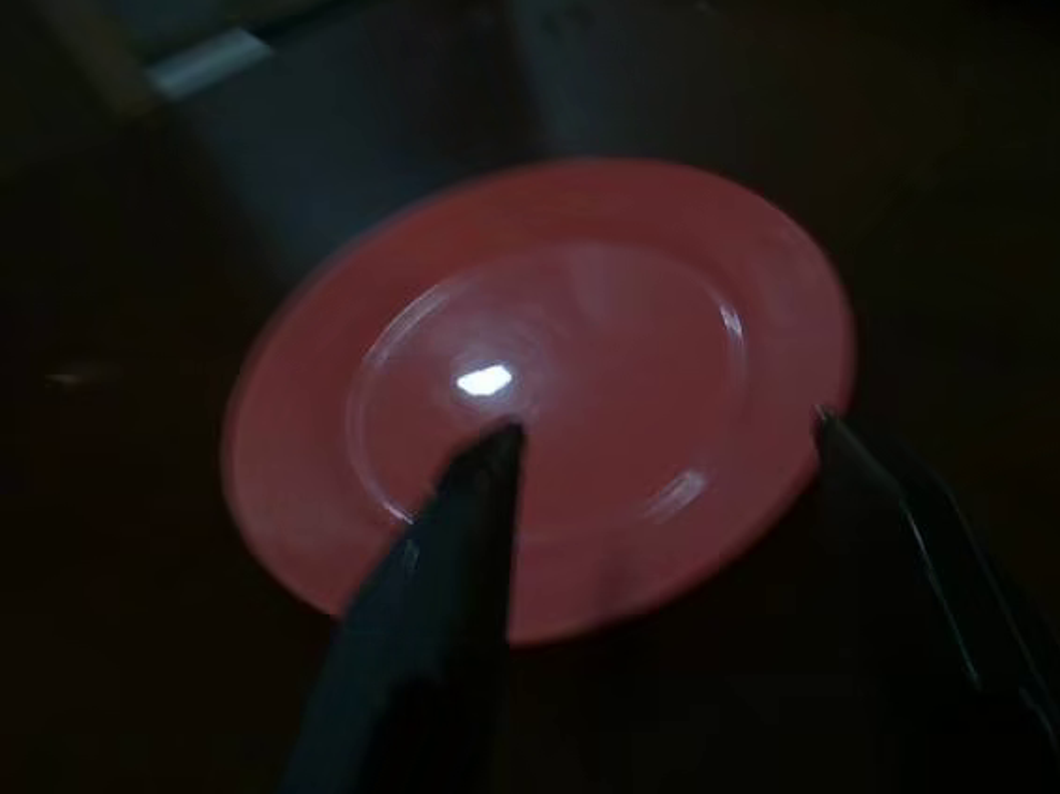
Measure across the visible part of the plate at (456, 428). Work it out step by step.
Real size ≈ 19.3 cm
Edge pixels: (229, 502), (846, 303)
Apparent size = √((846 − 229)² + (502 − 303)²) = 648 px
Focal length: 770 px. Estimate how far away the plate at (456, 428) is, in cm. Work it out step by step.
Depth = focal length × real size ÷ apparent size = 770 × 19.3 ÷ 648 = 22.9 cm
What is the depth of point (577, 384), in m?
0.23
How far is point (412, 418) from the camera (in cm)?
23.6
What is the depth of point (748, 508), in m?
0.19
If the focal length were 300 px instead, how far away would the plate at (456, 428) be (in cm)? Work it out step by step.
Depth = focal length × real size ÷ apparent size = 300 × 19.3 ÷ 648 = 8.9 cm
